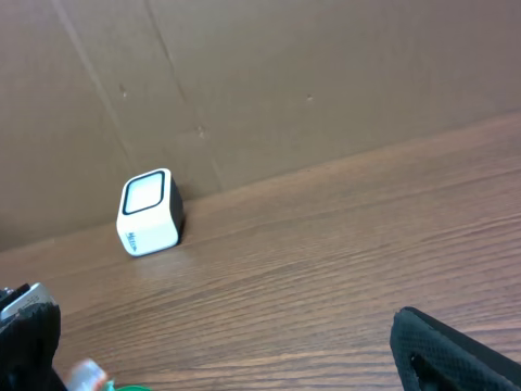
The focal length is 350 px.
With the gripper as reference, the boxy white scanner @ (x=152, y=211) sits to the left.
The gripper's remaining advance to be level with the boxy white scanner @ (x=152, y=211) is 396 mm.
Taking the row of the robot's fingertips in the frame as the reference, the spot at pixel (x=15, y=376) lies below it.
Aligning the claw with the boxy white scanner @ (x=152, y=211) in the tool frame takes 111 mm to the left and 171 mm down.
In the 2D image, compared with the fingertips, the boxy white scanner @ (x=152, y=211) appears higher.
